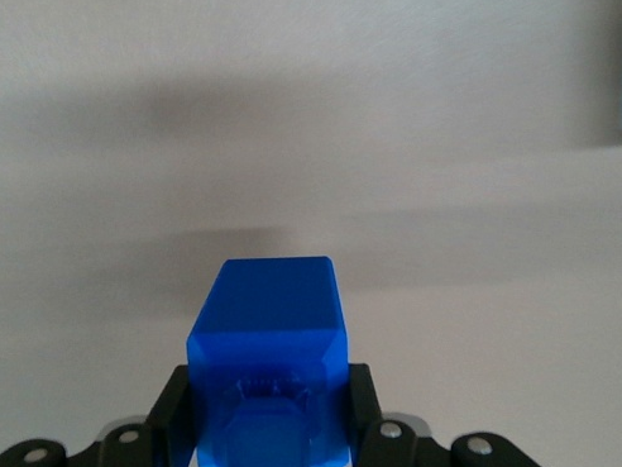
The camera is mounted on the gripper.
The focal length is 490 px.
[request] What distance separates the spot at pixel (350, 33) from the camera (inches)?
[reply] Depth: 9.5 inches.
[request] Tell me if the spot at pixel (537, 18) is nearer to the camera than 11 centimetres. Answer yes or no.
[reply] no
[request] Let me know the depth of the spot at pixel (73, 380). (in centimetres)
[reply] 31.0 centimetres from the camera.
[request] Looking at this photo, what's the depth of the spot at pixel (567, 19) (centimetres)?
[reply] Maybe 24.0 centimetres.
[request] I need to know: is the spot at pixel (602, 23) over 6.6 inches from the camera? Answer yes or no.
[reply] yes
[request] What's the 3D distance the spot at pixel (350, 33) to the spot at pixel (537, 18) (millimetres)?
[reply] Around 95 millimetres, point to point.
